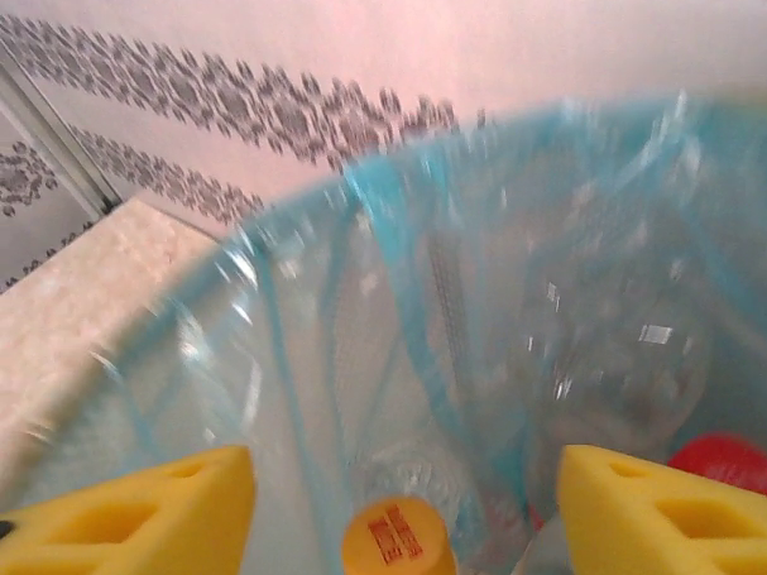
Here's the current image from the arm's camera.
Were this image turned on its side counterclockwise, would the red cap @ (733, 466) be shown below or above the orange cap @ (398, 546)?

above

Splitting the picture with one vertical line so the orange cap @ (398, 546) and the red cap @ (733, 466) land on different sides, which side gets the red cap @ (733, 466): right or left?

right

